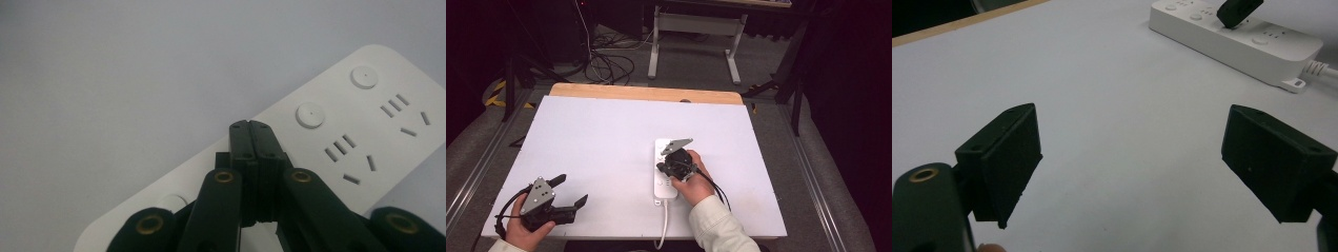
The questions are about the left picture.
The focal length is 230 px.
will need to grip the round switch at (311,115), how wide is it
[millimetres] 15 mm or so.
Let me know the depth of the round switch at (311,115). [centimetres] Looks like 12 cm.
